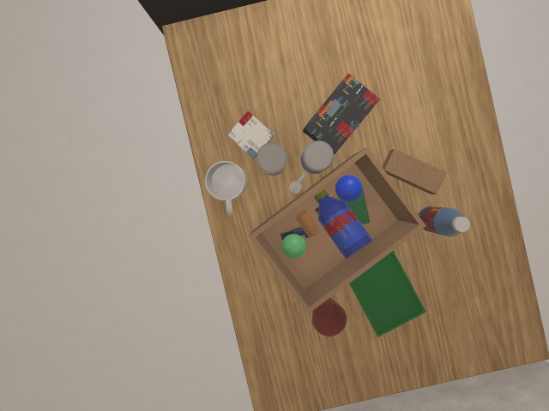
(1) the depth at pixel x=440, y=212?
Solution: 0.933 m.
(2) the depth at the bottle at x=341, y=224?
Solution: 0.905 m.
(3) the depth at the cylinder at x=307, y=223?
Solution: 0.993 m.
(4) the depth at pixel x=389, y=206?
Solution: 1.050 m.
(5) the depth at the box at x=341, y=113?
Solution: 0.998 m.
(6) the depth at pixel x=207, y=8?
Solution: 1.025 m.
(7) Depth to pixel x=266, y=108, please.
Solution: 1.065 m.
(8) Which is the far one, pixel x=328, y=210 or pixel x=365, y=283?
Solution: Pixel x=365, y=283.
